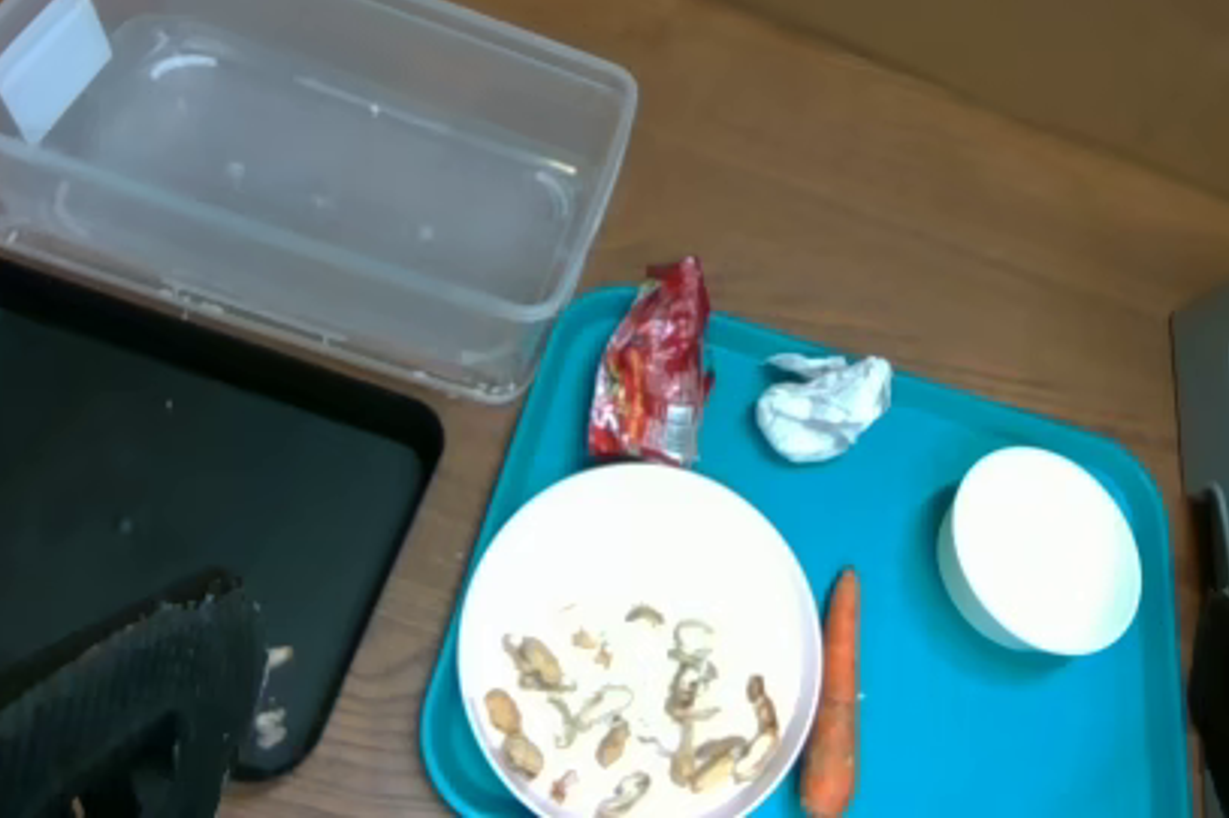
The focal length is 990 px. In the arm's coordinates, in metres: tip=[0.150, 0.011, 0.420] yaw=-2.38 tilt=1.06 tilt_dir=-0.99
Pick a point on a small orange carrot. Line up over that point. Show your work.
Small orange carrot: at (831, 738)
Where the gripper would land: below the image
Error right in the image: about 0.183 m
Error up in the image: about 0.052 m
Image right, in the arm's axes = (cos(yaw), sin(yaw)) = (cos(-2.38), sin(-2.38)) = (-0.724, -0.690)
Image up, in the arm's axes = (-sin(yaw), cos(yaw)) = (0.690, -0.724)
Move = error right * image right + error up * image up = 0.183 * (-0.724, -0.690) + 0.052 * (0.690, -0.724) = (-0.097, -0.164) m
Goal = tip + move = (0.150, 0.011) + (-0.097, -0.164) = (0.053, -0.153) m
Distance to move = sqrt((-0.097)^2 + (-0.164)^2) = 0.191 m
Lined up before moving (within 0.02 m)? 0.191 >= 0.02, so no
